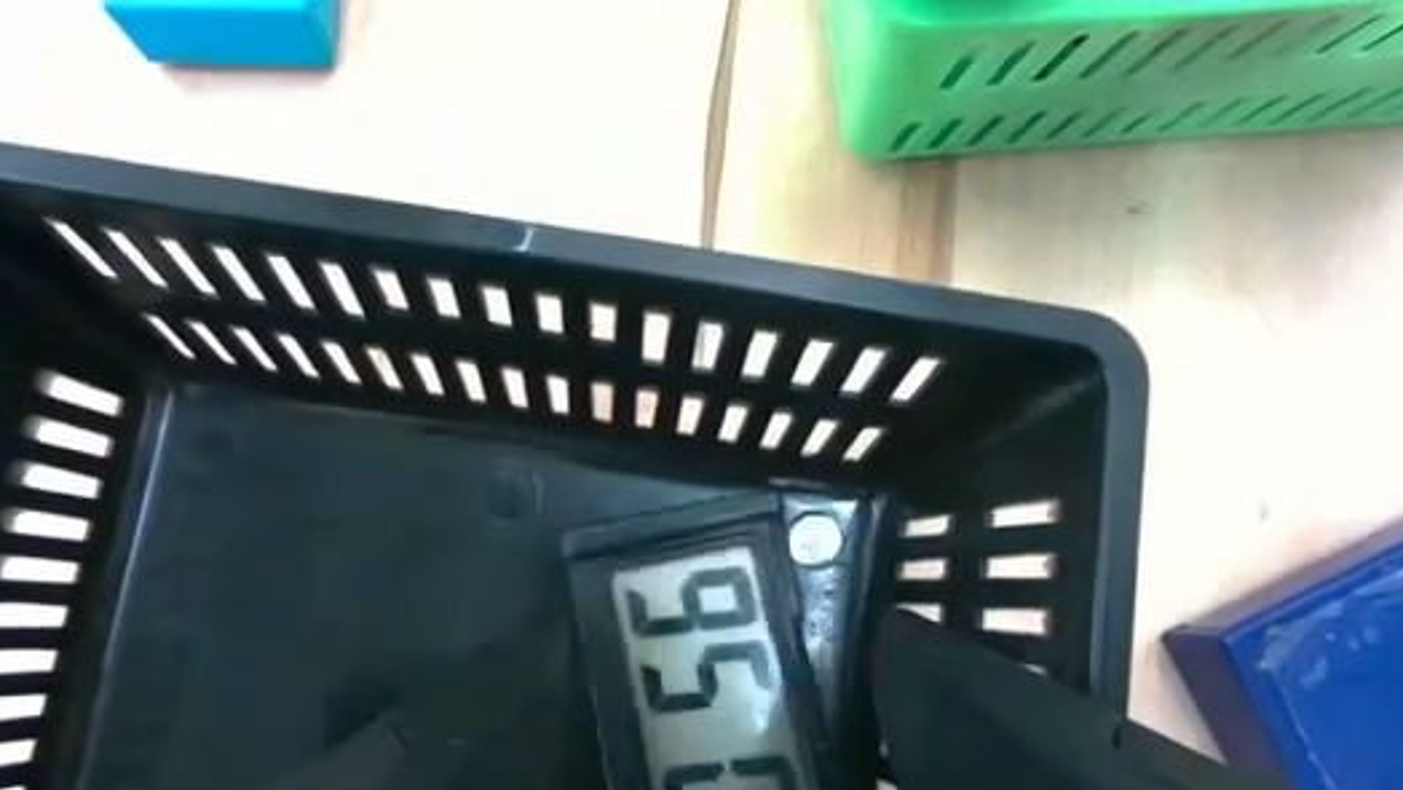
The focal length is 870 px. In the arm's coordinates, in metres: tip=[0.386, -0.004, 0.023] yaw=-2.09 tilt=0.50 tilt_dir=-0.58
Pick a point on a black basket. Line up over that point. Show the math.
Black basket: at (25, 536)
Where the gripper would land: (707, 638)
Gap right in the image ≈ -0.100 m
Gap up in the image ≈ 0.014 m
Image right, in the arm's axes = (cos(yaw), sin(yaw)) = (cos(-2.09), sin(-2.09)) = (-0.496, -0.868)
Image up, in the arm's axes = (-sin(yaw), cos(yaw)) = (0.868, -0.496)
Move = gap right × image right + gap up × image up = -0.100 × (-0.496, -0.868) + 0.014 × (0.868, -0.496) = (0.062, 0.080) m
New position = tip + move = (0.386, -0.004) + (0.062, 0.080) = (0.448, 0.076) m
Distance to move = √(0.062² + 0.080²) = 0.101 m
Lined up before moving (within 0.02 m)? 0.101 ≥ 0.02, so no
